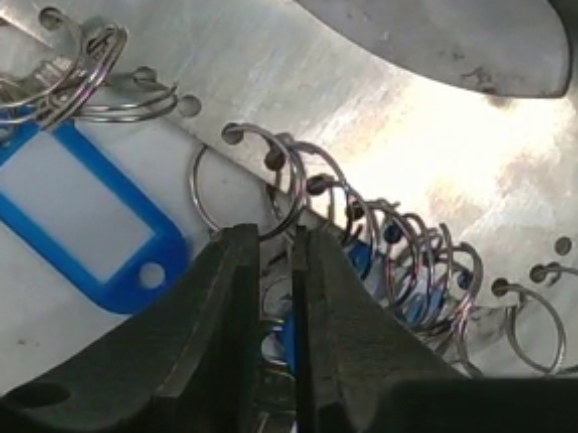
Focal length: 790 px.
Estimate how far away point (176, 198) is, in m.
0.159
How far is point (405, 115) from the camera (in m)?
0.167
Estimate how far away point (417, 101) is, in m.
0.167
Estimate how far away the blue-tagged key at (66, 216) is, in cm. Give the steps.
Physical size ≈ 2.1 cm
Edge pixels: (36, 248), (114, 167)
Size in pixels = √((114 − 36)² + (248 − 167)²) = 112 px
Depth = focal length × physical size / size in pixels = 790 × 2.1 / 112 = 14.8 cm
